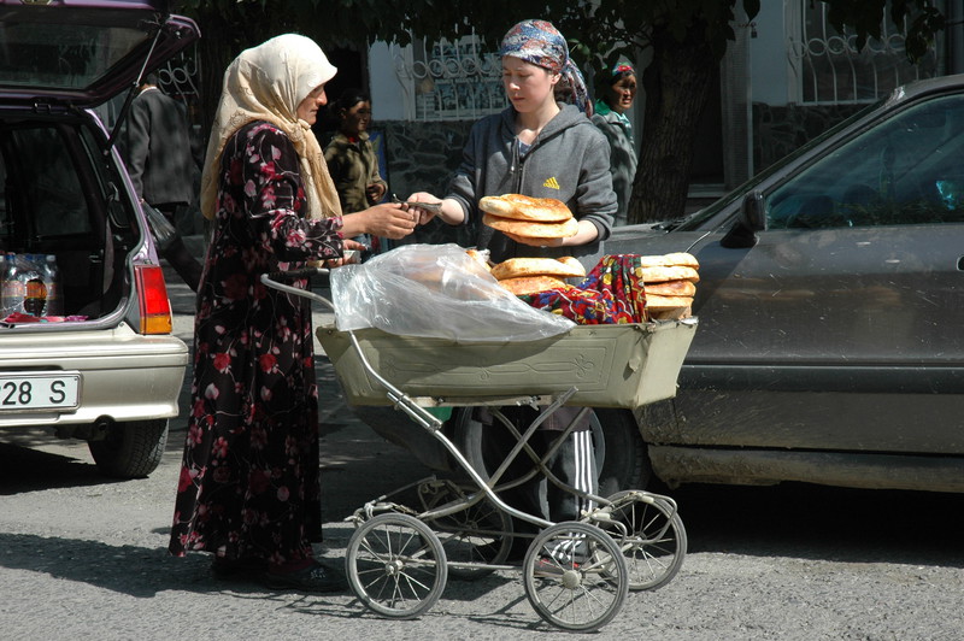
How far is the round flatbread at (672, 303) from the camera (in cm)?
788.7
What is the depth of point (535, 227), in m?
8.064
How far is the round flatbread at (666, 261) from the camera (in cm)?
796.4
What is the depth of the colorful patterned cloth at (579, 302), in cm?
766.4
